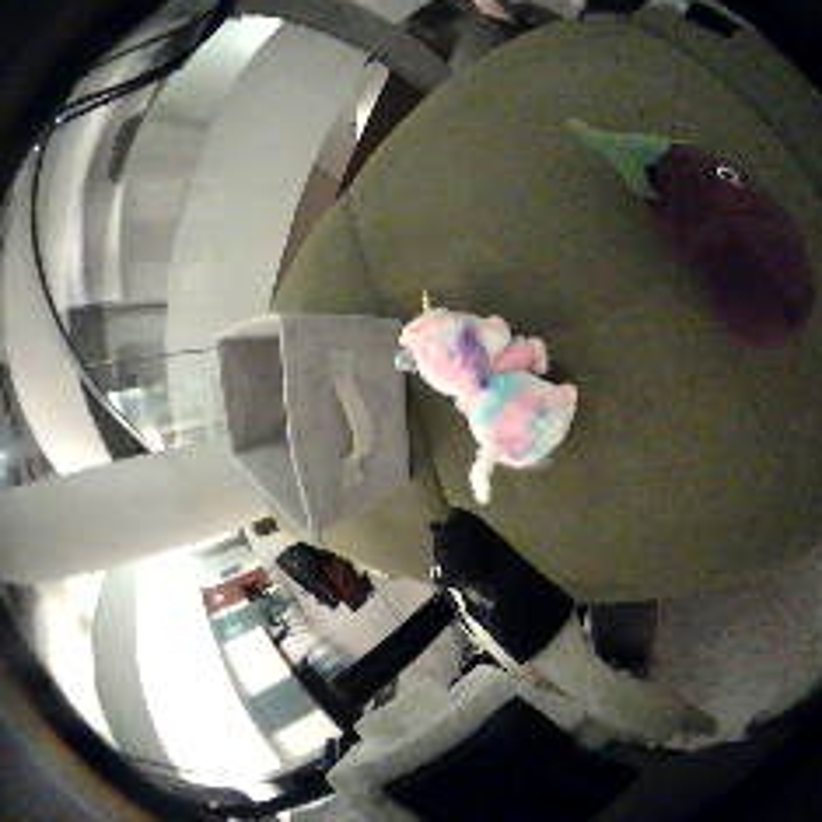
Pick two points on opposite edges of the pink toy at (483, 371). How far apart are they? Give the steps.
Real size ≈ 12.4 cm
Edges: (449, 311), (537, 463)
Size in the image = √((537 − 449)² + (463 − 311)²) = 176 px
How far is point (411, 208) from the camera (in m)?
0.300
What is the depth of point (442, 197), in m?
0.270
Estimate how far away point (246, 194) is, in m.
2.206
